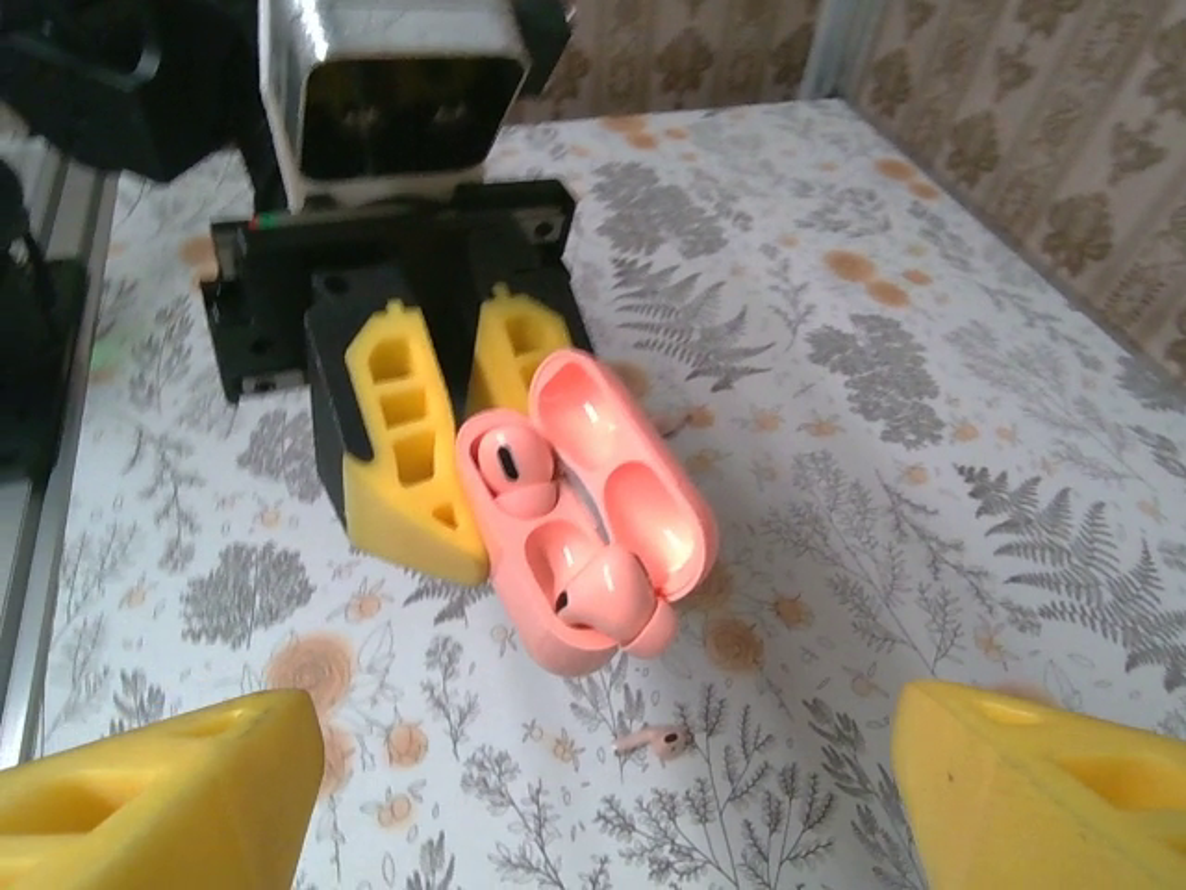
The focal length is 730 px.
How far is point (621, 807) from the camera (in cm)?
30.9
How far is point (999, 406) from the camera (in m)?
0.49
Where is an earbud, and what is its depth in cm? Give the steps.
Position in the image: (516, 462)
Opposite edges: (509, 427), (527, 518)
Apparent span = sqrt((527 - 509)^2 + (518 - 427)^2) = 93 px
Physical span ≈ 1.9 cm
Distance = focal length * physical span / apparent span = 730 * 1.9 / 93 = 14.9 cm
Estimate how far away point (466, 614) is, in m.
0.36
